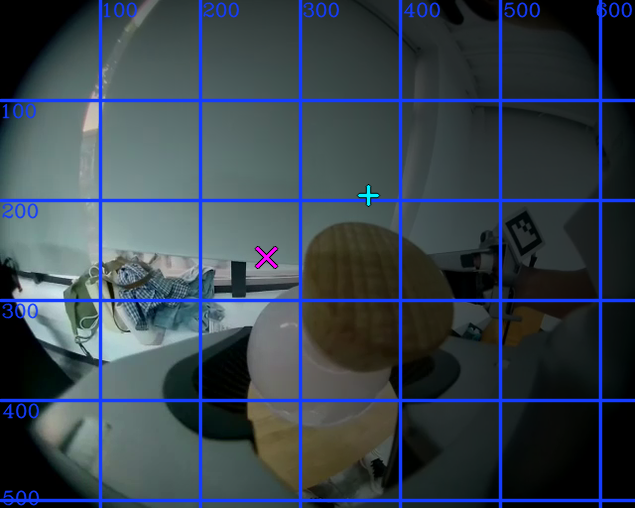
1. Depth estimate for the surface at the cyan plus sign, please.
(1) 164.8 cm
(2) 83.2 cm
(2)
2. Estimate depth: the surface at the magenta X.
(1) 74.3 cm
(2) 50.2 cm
(1)
